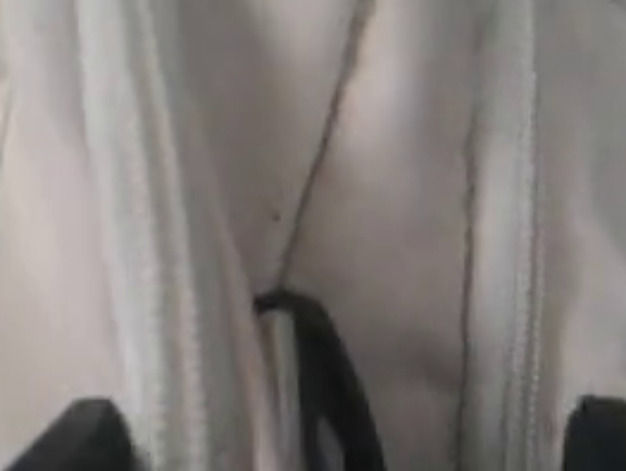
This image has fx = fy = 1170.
* **the surface at <460, 110>–the surface at <527, 455> distance:** 0.07 m
* **the surface at <467, 151> depth:** 0.22 m
* **viewer distance to the surface at <353, 298>:** 0.22 m
* **the surface at <353, 298> to the surface at <393, 189> dist:** 0.02 m
* **line length the surface at <367, 208> to the surface at <467, 151>:** 0.03 m
